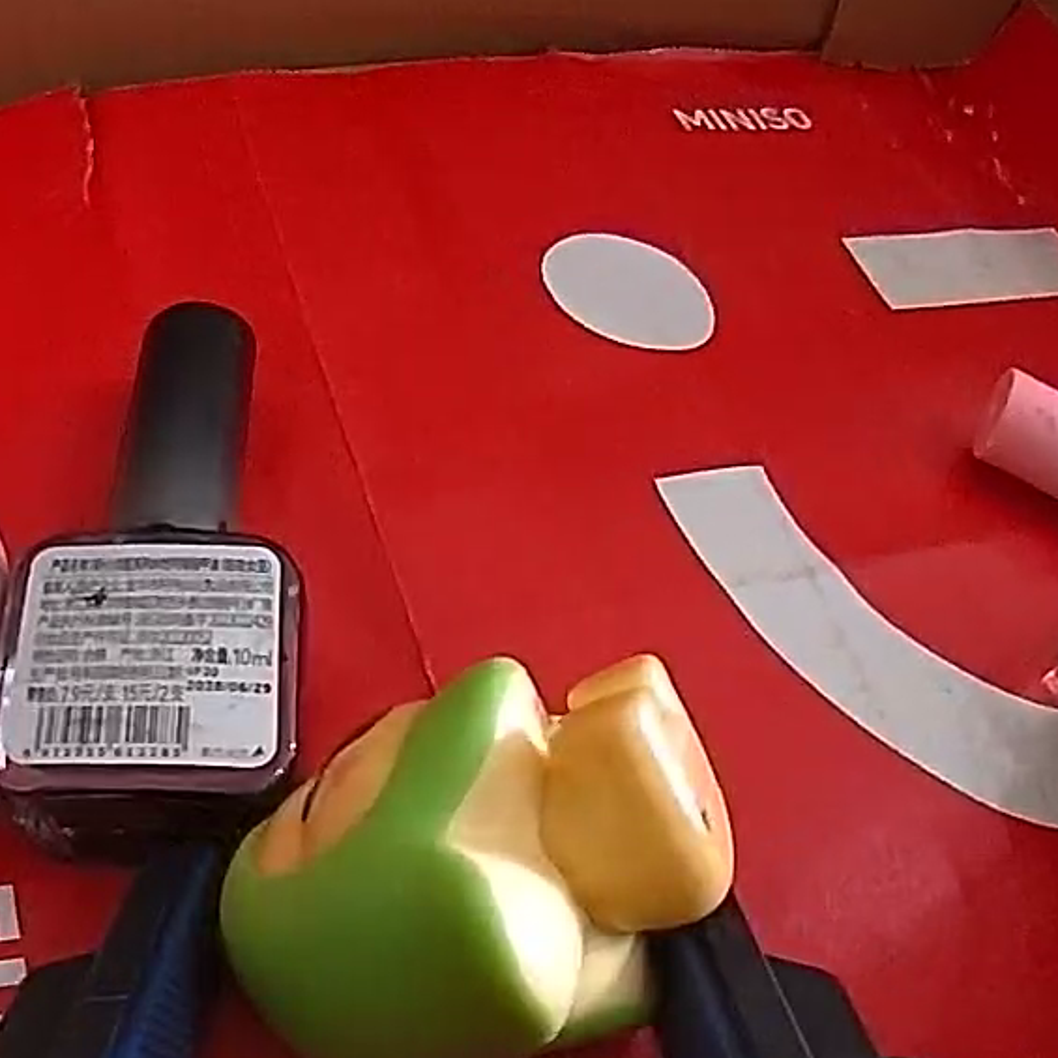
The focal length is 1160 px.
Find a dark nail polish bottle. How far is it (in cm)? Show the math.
Location: (148, 641)
Endpoints: (11, 576), (297, 587)
Apparent size = sqrt((297 - 11)^2 + (587 - 576)^2) = 286 px
True size ≈ 3.3 cm
Distance = focal length * true size / apparent size = 1160 * 3.3 / 286 = 13.4 cm
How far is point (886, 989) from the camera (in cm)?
12.8
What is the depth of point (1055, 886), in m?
0.139
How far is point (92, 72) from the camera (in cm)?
21.1
